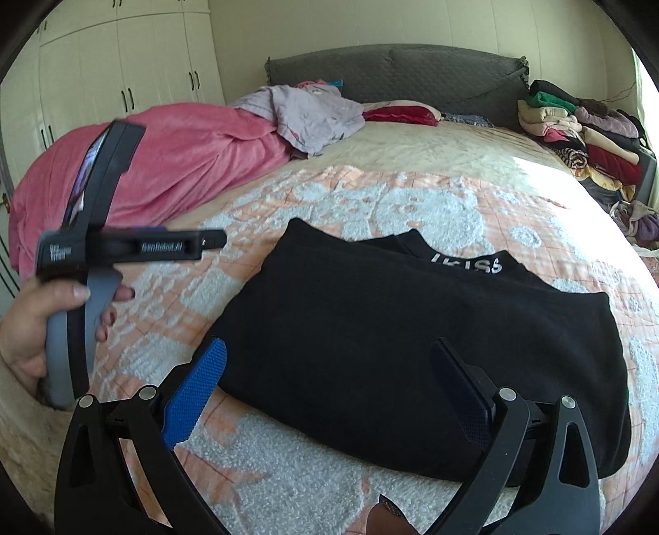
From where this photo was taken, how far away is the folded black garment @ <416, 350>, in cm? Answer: 18.6 cm
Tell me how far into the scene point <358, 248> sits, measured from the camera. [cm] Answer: 29.6 cm
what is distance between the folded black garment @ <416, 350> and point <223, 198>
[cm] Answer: 57.6 cm
